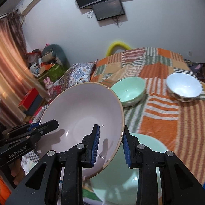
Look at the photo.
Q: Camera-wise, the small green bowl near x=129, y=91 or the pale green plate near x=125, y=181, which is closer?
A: pale green plate
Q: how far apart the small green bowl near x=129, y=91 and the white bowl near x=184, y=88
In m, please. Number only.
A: 0.232
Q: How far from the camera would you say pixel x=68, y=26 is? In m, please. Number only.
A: 1.120
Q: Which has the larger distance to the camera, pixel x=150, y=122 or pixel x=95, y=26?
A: pixel x=95, y=26
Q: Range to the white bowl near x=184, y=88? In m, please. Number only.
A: 0.273
